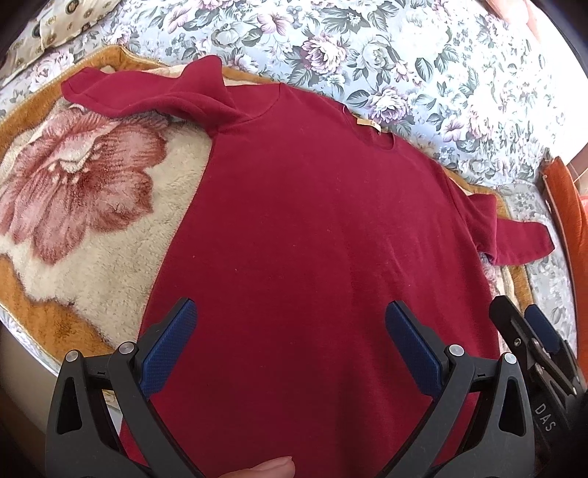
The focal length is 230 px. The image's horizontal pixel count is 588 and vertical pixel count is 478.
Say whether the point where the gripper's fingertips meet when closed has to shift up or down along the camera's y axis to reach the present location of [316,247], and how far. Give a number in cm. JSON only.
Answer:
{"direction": "up", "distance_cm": 3.0}

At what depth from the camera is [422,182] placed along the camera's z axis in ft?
0.960

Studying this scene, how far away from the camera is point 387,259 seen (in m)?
0.193

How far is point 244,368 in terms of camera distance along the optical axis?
0.401ft

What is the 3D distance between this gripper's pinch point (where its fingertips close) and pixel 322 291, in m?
0.039

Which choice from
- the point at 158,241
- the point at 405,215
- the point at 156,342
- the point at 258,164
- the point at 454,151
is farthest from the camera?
the point at 454,151

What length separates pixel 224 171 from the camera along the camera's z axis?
0.615ft

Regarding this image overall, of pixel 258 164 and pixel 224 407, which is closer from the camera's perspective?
pixel 224 407

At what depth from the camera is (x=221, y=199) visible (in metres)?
0.174

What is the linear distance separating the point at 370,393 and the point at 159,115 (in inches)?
13.53

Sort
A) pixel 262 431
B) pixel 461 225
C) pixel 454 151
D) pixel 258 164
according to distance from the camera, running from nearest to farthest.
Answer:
pixel 262 431 < pixel 258 164 < pixel 461 225 < pixel 454 151

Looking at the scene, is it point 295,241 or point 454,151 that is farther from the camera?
point 454,151

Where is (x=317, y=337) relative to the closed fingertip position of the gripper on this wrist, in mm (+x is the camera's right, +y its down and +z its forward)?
(18, 31, 13)

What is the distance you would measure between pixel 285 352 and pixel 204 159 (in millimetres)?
180

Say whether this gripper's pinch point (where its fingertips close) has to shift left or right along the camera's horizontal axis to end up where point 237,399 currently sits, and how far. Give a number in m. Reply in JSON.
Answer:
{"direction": "left", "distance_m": 0.032}

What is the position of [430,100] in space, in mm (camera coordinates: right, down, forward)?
(277, -278, 323)

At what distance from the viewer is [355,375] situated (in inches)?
5.29

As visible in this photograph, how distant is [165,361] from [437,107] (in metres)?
0.536

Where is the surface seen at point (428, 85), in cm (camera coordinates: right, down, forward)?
(26.9, -30.5, 30.4)

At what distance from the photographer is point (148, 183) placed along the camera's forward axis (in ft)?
0.535

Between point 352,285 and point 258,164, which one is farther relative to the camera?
point 258,164

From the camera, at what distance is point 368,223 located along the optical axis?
20.9cm

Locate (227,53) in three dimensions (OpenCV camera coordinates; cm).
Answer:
(-11.7, -34.6, 30.0)

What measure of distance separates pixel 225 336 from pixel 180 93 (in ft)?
0.760

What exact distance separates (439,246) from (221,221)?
243 mm

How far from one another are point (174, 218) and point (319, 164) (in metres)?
0.153

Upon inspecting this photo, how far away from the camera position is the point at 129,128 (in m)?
0.185
